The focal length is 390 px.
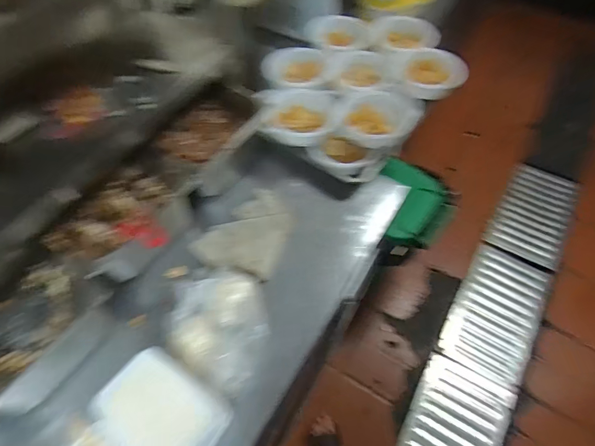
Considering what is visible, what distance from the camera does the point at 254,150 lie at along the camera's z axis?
1.02m

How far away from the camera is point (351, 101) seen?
3.151 ft

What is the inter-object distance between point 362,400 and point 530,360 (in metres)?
0.75

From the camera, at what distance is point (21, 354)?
2.463 ft

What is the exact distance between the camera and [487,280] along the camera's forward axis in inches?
66.72

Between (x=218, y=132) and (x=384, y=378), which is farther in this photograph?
(x=384, y=378)

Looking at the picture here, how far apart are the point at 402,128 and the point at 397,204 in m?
0.18

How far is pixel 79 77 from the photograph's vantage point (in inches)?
36.52

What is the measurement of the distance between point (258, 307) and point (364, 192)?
0.40 metres

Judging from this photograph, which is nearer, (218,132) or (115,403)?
(115,403)

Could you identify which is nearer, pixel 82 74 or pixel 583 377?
pixel 82 74

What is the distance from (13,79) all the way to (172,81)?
0.32 meters

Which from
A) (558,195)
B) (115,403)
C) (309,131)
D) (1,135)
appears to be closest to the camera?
(115,403)

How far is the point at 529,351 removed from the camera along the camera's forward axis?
61.21 inches

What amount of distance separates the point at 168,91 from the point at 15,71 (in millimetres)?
301

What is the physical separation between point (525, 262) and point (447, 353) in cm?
52.2

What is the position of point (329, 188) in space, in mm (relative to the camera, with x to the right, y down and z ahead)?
(81, -86, 974)

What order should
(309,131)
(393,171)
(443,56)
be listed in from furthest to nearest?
(393,171) > (443,56) > (309,131)

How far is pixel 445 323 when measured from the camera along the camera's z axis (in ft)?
5.33

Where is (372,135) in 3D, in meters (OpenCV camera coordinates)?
(0.184, -0.216, 0.948)

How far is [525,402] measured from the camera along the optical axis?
1.39 m

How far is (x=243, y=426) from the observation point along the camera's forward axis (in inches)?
27.33

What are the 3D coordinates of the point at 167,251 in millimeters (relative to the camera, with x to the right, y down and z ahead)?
(-277, 62, 826)
